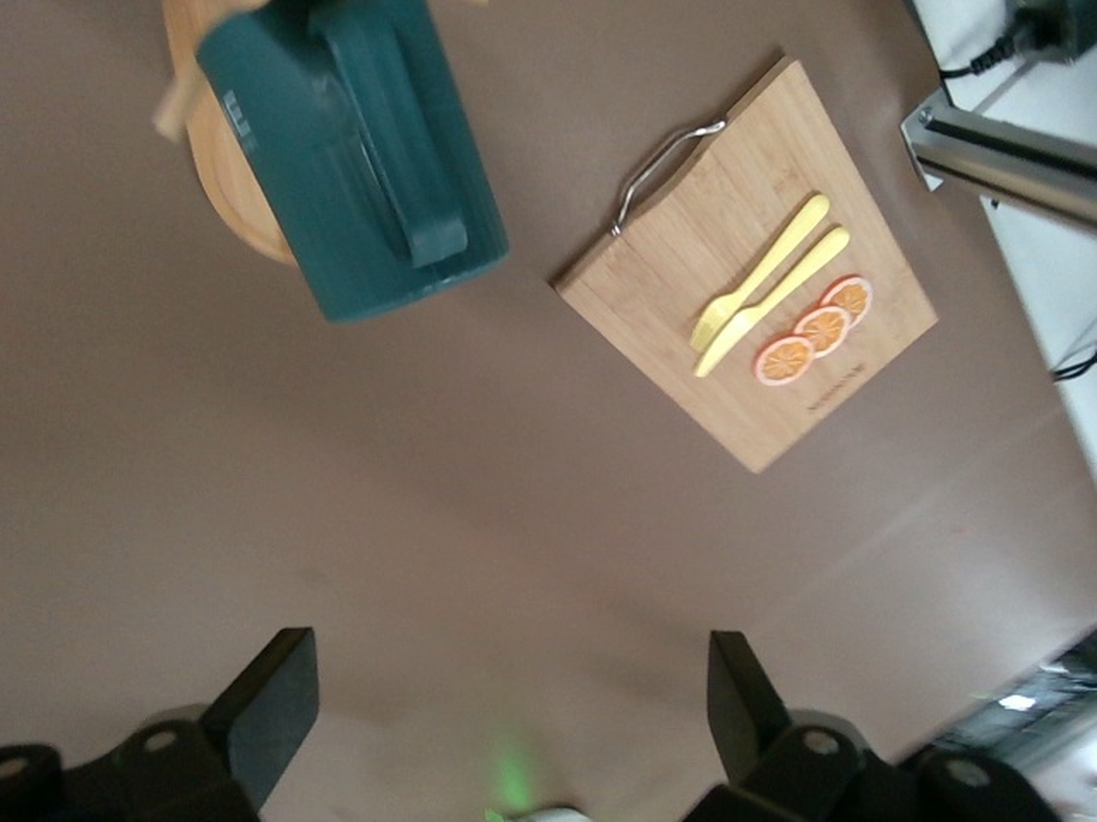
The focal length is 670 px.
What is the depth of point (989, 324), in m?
0.71
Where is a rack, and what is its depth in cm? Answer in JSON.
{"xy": [232, 214], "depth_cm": 42.8}
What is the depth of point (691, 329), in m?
0.58
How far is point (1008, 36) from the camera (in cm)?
51.3
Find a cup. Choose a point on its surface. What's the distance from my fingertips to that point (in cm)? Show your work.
Where the fingertips would meet: pixel (512, 669), depth ≈ 16.4 cm
Cup: pixel (353, 154), depth ≈ 19.9 cm
Ahead = object depth − fingertip depth = 19.9 − 16.4 = 3.5 cm
Right of the fingertips ≈ -5.0 cm
Down from the fingertips ≈ -14.1 cm
Distance = √(ahead² + right² + down²) = √(3.5² + (-5.0)² + (-14.1)²) = 15.4 cm
